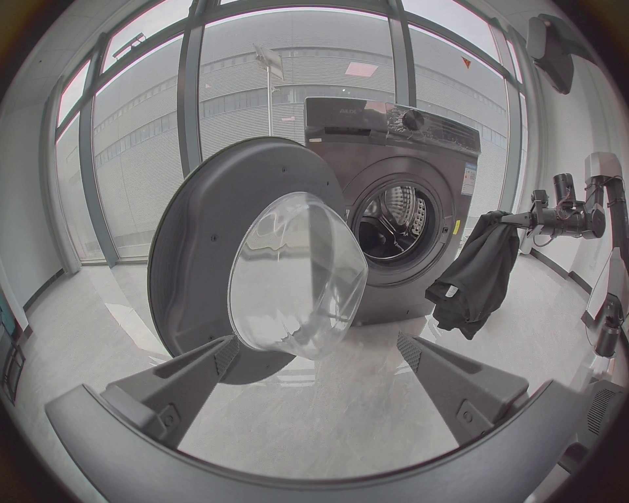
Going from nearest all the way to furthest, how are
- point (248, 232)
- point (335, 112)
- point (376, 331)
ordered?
point (248, 232)
point (335, 112)
point (376, 331)

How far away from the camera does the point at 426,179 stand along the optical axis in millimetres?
447

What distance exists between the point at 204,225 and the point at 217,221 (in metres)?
0.01

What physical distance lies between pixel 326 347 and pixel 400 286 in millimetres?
450

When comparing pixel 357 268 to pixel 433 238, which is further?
pixel 433 238

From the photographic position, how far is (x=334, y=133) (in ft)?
1.25

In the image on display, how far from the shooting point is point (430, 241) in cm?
54.4

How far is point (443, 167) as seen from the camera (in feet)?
1.37

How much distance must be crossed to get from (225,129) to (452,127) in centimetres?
129.7

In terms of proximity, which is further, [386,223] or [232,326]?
[386,223]

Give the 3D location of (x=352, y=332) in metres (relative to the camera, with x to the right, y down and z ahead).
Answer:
(0.170, 0.367, 0.708)

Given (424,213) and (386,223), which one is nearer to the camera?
(424,213)

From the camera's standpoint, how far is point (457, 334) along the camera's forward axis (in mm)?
613

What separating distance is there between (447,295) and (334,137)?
0.50 metres

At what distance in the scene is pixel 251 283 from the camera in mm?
210

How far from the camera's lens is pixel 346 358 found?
0.60m

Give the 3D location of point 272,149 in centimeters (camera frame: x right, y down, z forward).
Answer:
(-5.3, -12.9, 19.3)

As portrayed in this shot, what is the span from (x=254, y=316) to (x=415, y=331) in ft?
2.54

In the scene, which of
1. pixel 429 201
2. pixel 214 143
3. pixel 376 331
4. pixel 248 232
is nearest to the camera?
pixel 248 232

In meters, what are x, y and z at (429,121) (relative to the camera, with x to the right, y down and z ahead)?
(0.331, -0.374, 0.354)

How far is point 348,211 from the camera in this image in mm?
491

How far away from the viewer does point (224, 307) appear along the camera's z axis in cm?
18.6

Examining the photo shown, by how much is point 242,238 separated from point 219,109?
1.34 m
